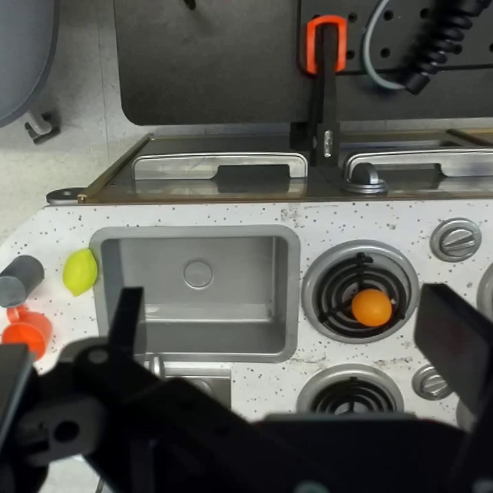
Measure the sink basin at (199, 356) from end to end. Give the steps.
Physical size ≈ 25.3 cm
Opposite edges: (94, 293), (299, 293)
Size in pixels = 299 - 94 = 205 px
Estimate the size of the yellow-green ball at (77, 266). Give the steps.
Physical size ≈ 4.7 cm
Opposite edges: (72, 253), (87, 290)
Size in pixels = sqrt((87 - 72)^2 + (290 - 253)^2) = 40 px
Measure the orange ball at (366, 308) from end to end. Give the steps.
Physical size ≈ 4.7 cm
Opposite edges: (351, 308), (392, 308)
Size in pixels = 392 - 351 = 41 px
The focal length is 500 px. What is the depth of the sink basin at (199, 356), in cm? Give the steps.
Depth = focal length * physical size / size in pixels = 500 * 25.3 / 205 = 61.7 cm
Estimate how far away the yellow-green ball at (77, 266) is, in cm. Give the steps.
Depth = focal length * physical size / size in pixels = 500 * 4.7 / 40 = 58.8 cm
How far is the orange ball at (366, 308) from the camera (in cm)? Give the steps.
Depth = focal length * physical size / size in pixels = 500 * 4.7 / 41 = 57.3 cm
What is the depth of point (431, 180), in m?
0.651
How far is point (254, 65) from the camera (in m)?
0.393
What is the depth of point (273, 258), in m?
0.660
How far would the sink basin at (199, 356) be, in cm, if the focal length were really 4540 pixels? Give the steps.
Depth = focal length * physical size / size in pixels = 4540 * 25.3 / 205 = 560.3 cm
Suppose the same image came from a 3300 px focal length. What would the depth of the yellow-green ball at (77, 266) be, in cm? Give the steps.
Depth = focal length * physical size / size in pixels = 3300 * 4.7 / 40 = 387.8 cm
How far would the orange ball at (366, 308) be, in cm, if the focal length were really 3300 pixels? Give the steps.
Depth = focal length * physical size / size in pixels = 3300 * 4.7 / 41 = 378.3 cm
